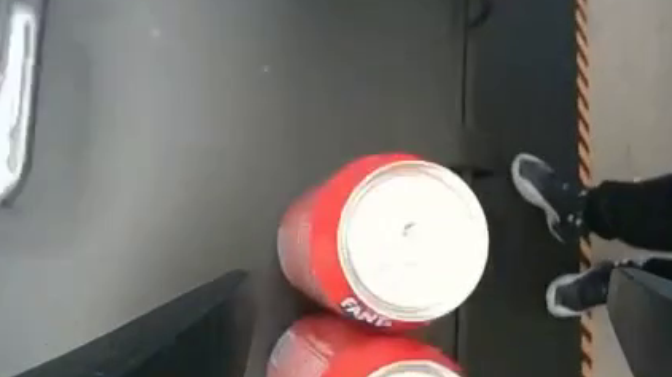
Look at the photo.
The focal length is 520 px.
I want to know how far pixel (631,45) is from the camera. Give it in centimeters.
around 143.8 centimeters
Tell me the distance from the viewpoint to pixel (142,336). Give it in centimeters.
around 7.6 centimeters
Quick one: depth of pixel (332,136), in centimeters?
around 30.1 centimeters
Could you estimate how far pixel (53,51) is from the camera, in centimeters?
around 26.9 centimeters
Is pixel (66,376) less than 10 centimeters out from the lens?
yep
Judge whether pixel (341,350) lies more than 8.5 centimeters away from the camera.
yep
